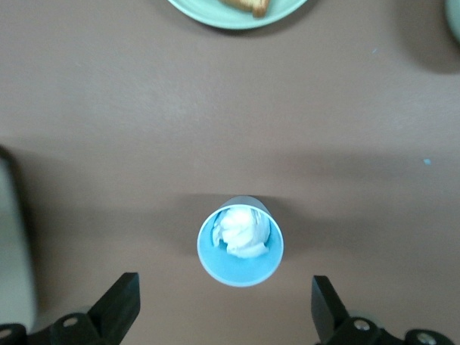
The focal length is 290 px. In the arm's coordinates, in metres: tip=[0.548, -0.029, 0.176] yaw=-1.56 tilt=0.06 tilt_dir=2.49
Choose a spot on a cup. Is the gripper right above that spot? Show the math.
Cup: pixel (232, 271)
Going straight down, the gripper lands at: (239, 222)
Error right in the image ≈ -0.006 m
Error up in the image ≈ -0.042 m
Image right, in the arm's axes = (cos(yaw), sin(yaw)) = (cos(-1.56), sin(-1.56)) = (0.011, -1.000)
Image up, in the arm's axes = (-sin(yaw), cos(yaw)) = (1.000, 0.011)
Move = error right × image right + error up × image up = -0.006 × (0.011, -1.000) + (-0.042) × (1.000, 0.011) = (-0.042, 0.006) m
Target = tip + move = (0.548, -0.029) + (-0.042, 0.006) = (0.506, -0.023) m
Distance to move = √((-0.042)² + 0.006²) = 0.042 m
Lined up (within 0.02 m)? 0.042 ≥ 0.02, so no
